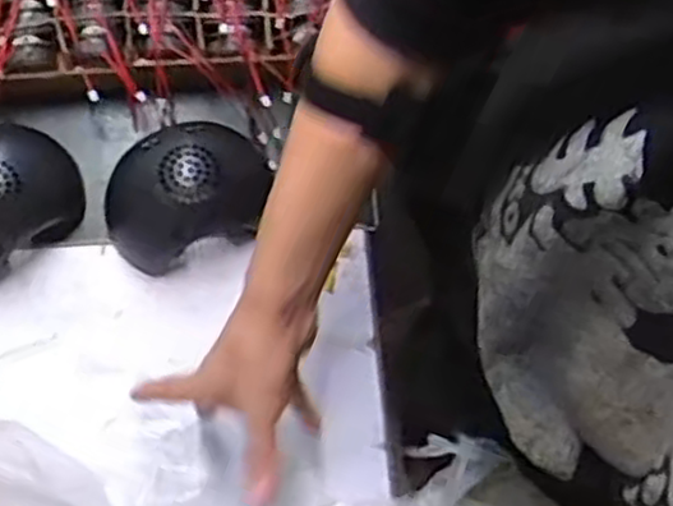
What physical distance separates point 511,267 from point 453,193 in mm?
132

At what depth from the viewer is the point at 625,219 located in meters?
0.347

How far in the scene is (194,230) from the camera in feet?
2.094

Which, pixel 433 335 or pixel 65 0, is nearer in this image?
pixel 65 0

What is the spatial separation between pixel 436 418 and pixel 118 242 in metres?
0.861

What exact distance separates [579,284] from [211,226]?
31.5 centimetres

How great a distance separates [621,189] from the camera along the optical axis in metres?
0.332

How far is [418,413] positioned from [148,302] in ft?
2.688

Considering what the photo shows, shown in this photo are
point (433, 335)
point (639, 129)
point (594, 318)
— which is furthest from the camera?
point (433, 335)

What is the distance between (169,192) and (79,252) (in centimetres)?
10.5

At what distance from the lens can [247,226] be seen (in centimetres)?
66.3

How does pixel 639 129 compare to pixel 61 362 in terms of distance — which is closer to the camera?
pixel 639 129

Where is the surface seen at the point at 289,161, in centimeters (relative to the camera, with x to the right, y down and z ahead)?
(-2.6, -5.0, 47.5)

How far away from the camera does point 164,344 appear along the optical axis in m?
0.663

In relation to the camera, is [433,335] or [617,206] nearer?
[617,206]

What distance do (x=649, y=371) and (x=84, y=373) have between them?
1.351 ft

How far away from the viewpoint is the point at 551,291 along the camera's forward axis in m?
0.405

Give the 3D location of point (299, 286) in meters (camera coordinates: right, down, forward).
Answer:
(-0.022, 0.019, 0.502)

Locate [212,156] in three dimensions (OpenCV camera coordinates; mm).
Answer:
(-91, -71, 632)

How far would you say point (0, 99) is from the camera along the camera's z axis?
66.1 cm

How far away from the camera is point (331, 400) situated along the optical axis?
26.63 inches

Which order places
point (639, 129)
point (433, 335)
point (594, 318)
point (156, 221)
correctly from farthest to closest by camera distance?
point (433, 335), point (156, 221), point (594, 318), point (639, 129)

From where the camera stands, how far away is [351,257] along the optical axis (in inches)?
27.11
